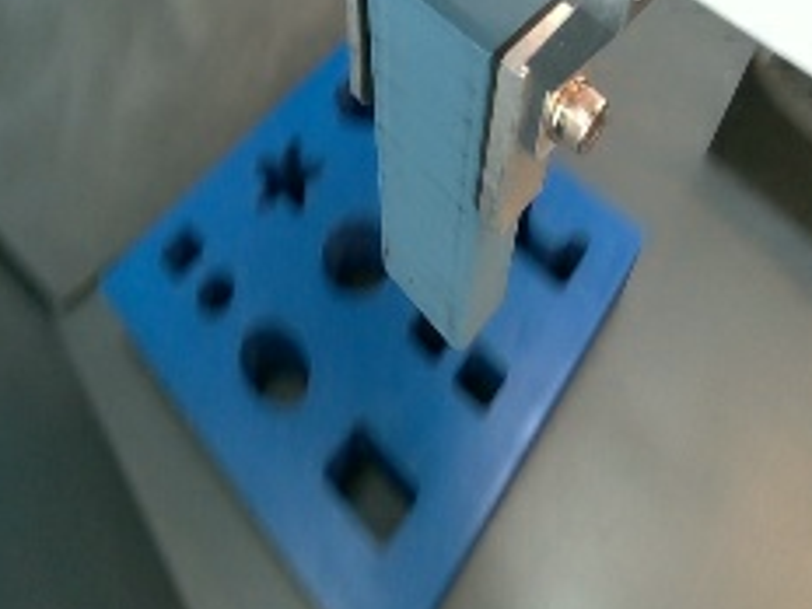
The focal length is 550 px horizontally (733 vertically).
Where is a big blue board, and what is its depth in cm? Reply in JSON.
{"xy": [376, 453], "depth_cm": 28.6}
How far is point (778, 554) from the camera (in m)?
0.28
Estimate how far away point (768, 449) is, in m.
0.31
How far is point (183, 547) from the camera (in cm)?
29.5
